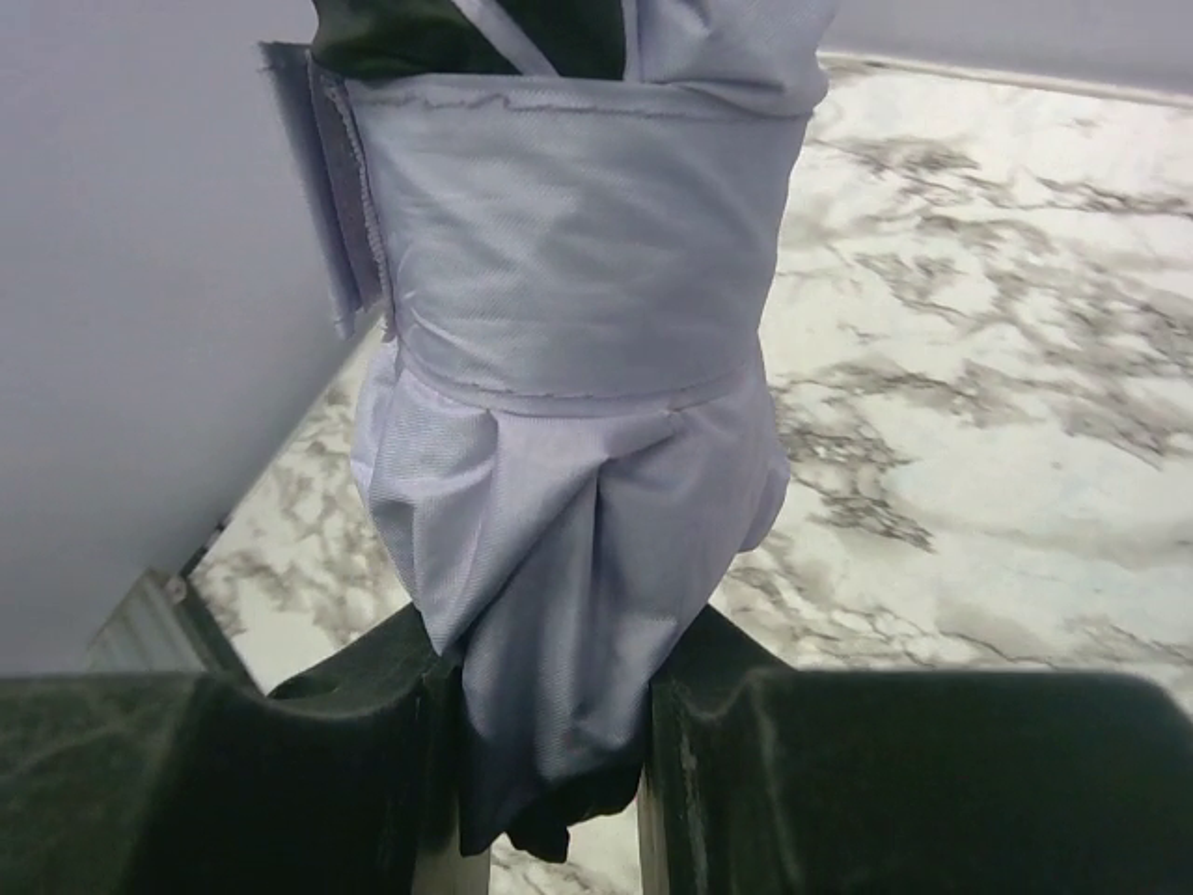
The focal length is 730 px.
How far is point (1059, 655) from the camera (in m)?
0.368
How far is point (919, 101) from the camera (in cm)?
55.2
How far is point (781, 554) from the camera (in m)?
0.456
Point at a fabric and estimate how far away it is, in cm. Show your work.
Position in the image: (569, 461)
Endpoints: (582, 80), (626, 766)
Size in the image = sqrt((626 - 582)^2 + (766 - 80)^2) = 687 px
Physical size: about 6.8 cm
Distance = focal length * physical size / size in the image = 730 * 6.8 / 687 = 7.2 cm
